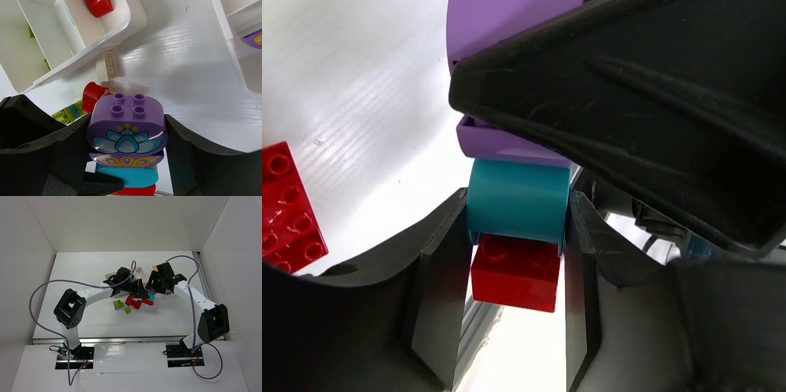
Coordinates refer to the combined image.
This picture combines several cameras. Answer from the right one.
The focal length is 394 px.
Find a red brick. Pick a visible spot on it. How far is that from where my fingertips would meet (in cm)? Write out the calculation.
Where the fingertips would meet: at (512, 199), depth ~ 14.9 cm
Red brick: at (516, 274), depth ~ 13.8 cm
Ahead = object depth - fingertip depth = 13.8 - 14.9 = -1.1 cm
Right of the fingertips ~ 0.2 cm
Down from the fingertips ~ 2.5 cm
Straight-line distance = sqrt(ahead**2 + right**2 + down**2) = sqrt((-1.1)**2 + 0.2**2 + 2.5**2) = 2.7 cm
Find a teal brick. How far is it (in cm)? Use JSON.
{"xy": [518, 201], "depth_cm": 12.2}
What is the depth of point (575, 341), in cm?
9.5
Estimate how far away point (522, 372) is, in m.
0.430
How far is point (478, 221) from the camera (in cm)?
12.7
